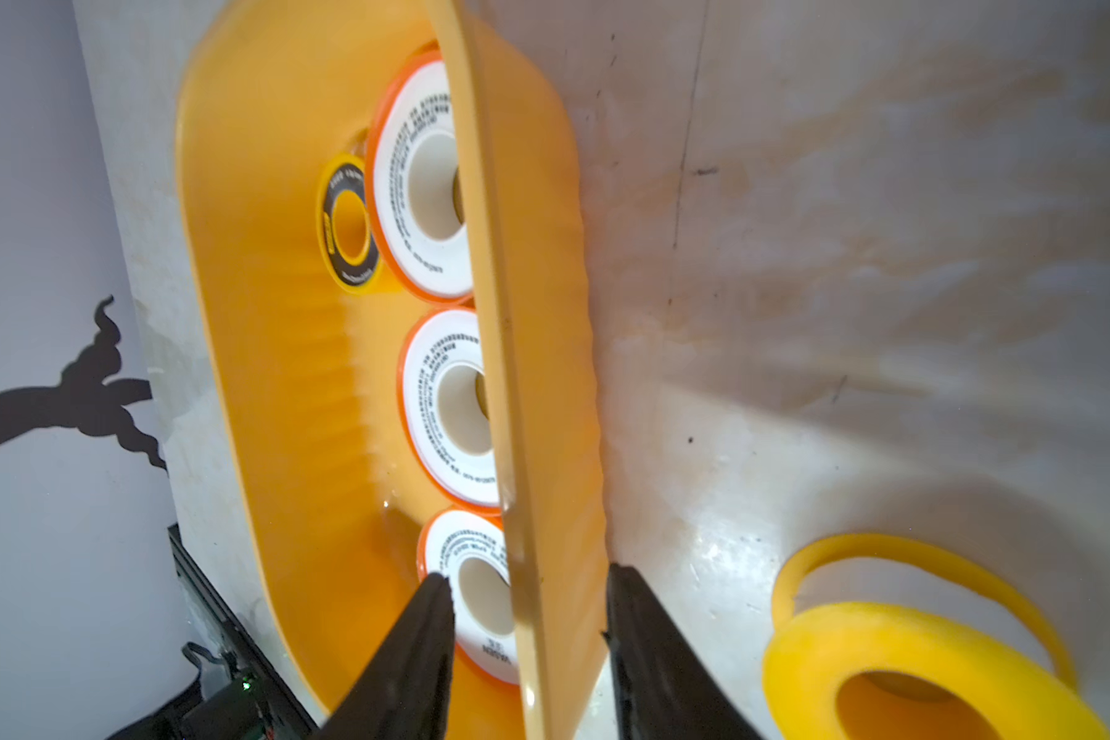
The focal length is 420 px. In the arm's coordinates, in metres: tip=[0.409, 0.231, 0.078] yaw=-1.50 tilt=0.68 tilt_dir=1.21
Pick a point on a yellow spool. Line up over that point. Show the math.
Yellow spool: at (834, 651)
Where the gripper would land: (556, 570)
Error right in the picture ~ 0.057 m
Error up in the picture ~ -0.009 m
Picture right, in the arm's axes = (cos(yaw), sin(yaw)) = (cos(-1.50), sin(-1.50)) = (0.071, -0.997)
Picture up, in the arm's axes = (-sin(yaw), cos(yaw)) = (0.997, 0.071)
Move = error right * picture right + error up * picture up = 0.057 * (0.071, -0.997) + (-0.009) * (0.997, 0.071) = (-0.005, -0.057) m
New position = tip + move = (0.409, 0.231) + (-0.005, -0.057) = (0.404, 0.174) m
Length of the move = sqrt((-0.005)**2 + (-0.057)**2) = 0.057 m
Lined up before moving (within 0.02 m)? 0.057 >= 0.02, so no
